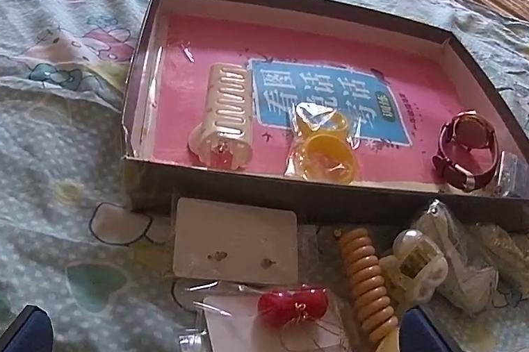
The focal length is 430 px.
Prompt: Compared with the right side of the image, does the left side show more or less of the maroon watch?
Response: less

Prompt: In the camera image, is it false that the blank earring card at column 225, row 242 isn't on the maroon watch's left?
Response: yes

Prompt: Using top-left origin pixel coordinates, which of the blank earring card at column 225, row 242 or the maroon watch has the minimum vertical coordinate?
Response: the maroon watch

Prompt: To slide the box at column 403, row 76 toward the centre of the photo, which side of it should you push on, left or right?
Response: right

